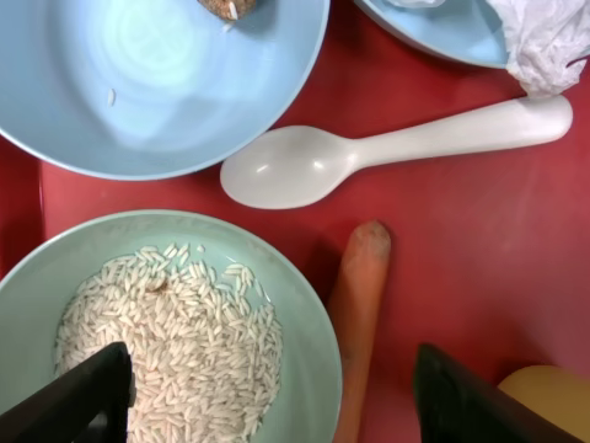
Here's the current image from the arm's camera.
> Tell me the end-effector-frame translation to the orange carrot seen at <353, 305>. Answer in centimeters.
right 3.3; down 3.1; forward 6.2
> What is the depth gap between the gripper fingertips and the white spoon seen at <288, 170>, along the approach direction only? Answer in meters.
0.084
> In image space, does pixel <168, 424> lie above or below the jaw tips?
Below.
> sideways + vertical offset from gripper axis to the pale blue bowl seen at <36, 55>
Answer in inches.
left 3.6; up 2.5
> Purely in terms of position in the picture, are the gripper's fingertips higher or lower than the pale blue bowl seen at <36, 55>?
Lower.
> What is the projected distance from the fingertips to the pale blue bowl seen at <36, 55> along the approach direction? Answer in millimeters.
92
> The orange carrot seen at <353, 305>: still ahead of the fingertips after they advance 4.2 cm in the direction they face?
Yes.
